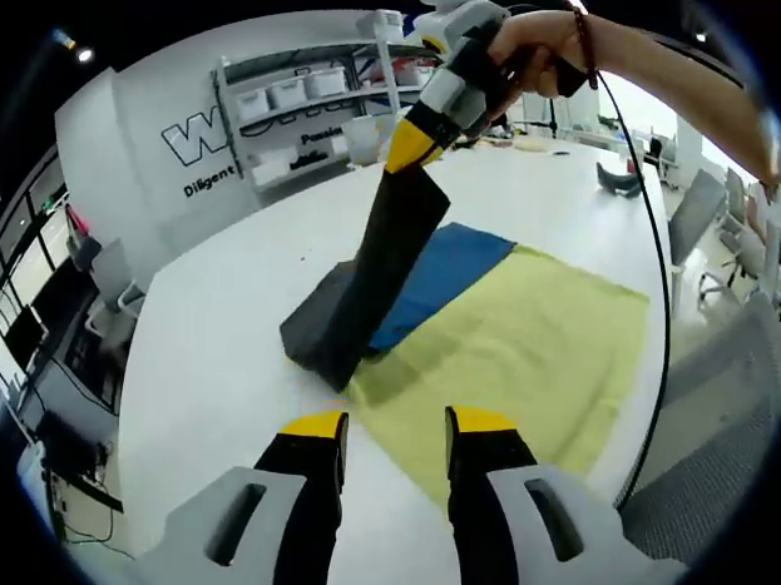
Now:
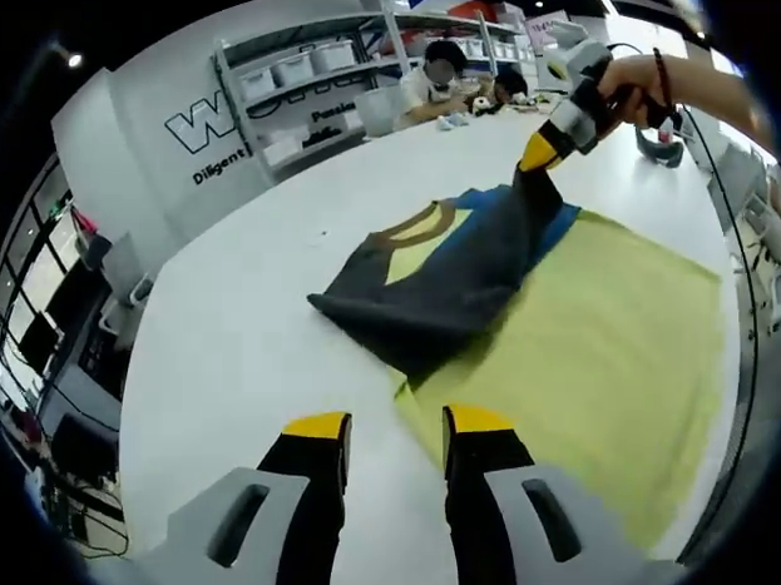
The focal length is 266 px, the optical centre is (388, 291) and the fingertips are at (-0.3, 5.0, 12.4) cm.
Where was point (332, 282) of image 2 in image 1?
[306, 300]
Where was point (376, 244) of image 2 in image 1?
[342, 272]
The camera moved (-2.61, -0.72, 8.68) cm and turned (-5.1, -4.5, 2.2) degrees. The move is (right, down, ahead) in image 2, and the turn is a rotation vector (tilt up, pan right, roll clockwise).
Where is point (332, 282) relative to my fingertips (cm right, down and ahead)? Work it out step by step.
Same point in image 1: (306, 300)
Lens distortion: small
With the camera's turn undone = (306, 300) rotated by (5.1, 4.5, -2.2) degrees = (328, 279)
Disparity in x = 328 − 332 = -4 px, too small to triangulate
Depth by eye ≈ 31.0 cm
Right of the camera = (x − centre x) × depth / focal length = (332 − 388) × 31.0 / 266 = -6.5 cm
Down from the camera = (y − centre y) × depth / focal length = (282 − 291) × 31.0 / 266 = -1.0 cm
Offset = (right, down, depth) − fingertips = (-6.5, -1.0, 31.0) − (-0.3, 5.0, 12.4) = (-6.2, -6.0, 18.6) cm
Is that point where the fingertips would close? no
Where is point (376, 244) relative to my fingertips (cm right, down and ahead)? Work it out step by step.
Same point in image 1: (342, 272)
Lens distortion: too large to triangulate
Depth by eye ≈ 33.2 cm
Right of the camera = (x − centre x) × depth / focal length = (376 − 388) × 33.2 / 266 = -1.5 cm
Down from the camera = (y − centre y) × depth / focal length = (244 − 291) × 33.2 / 266 = -5.9 cm
Offset = (right, down, depth) − fingertips = (-1.5, -5.9, 33.2) − (-0.3, 5.0, 12.4) = (-1.2, -10.9, 20.8) cm
Is that point where the fingertips would close? no
